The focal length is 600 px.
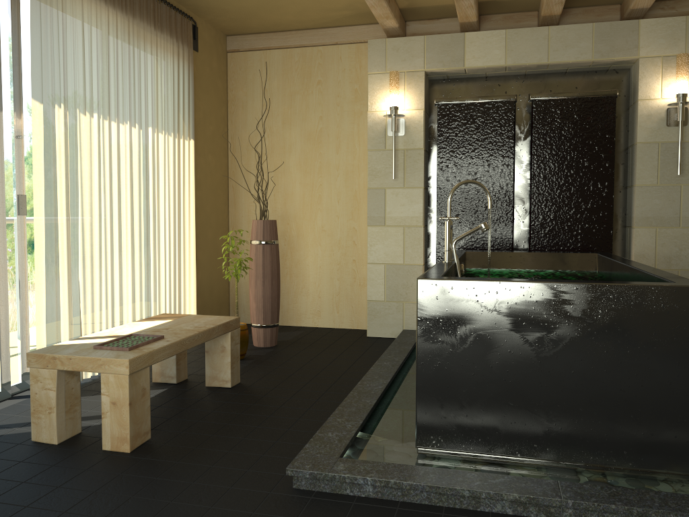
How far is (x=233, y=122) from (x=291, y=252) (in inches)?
52.1

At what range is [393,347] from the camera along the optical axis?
4.22 m

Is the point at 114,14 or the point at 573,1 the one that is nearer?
the point at 114,14

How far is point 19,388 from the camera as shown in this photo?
3.40m

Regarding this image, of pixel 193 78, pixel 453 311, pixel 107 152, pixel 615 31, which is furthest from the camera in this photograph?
pixel 193 78

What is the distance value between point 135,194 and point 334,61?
2.19 meters

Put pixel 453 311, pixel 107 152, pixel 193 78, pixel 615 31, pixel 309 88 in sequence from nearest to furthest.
pixel 453 311 → pixel 107 152 → pixel 615 31 → pixel 193 78 → pixel 309 88

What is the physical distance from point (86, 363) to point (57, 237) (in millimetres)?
1093

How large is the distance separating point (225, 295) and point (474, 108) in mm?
2756

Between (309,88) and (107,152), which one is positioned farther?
(309,88)

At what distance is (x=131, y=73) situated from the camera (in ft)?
13.1

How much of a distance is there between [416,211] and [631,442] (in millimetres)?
2794

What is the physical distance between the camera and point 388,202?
485cm

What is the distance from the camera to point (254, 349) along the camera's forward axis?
449cm

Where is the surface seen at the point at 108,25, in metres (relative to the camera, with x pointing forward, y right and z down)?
(3.77, -1.49, -1.41)

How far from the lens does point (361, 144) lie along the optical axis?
5215 millimetres

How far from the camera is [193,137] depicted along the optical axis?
190 inches

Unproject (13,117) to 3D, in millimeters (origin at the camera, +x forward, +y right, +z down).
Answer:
(3336, -1849, -737)

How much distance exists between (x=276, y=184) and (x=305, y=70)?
1042mm

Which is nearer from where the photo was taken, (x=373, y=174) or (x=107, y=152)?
(x=107, y=152)

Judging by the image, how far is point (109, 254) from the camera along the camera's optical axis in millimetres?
3794

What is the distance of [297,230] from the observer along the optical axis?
541cm

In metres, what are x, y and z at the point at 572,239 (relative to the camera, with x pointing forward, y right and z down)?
(4.53, 1.73, -0.07)
